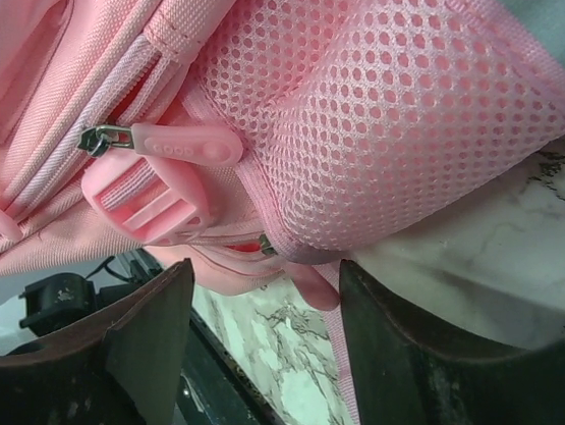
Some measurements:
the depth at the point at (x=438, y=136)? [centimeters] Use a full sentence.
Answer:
Along the camera's viewing axis, the point at (x=438, y=136) is 8.5 centimeters out.
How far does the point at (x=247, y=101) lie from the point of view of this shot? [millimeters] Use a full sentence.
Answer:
The point at (x=247, y=101) sits 111 millimeters from the camera.
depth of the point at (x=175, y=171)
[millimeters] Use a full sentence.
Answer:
Relative to the camera, the point at (x=175, y=171) sits at a depth of 118 millimeters.
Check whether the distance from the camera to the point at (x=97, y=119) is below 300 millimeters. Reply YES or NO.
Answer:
YES
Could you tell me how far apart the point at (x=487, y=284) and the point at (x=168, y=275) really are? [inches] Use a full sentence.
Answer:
The real-world distance between the point at (x=487, y=284) and the point at (x=168, y=275) is approximately 4.1 inches.
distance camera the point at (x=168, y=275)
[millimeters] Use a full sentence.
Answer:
The camera is separated from the point at (x=168, y=275) by 122 millimeters.
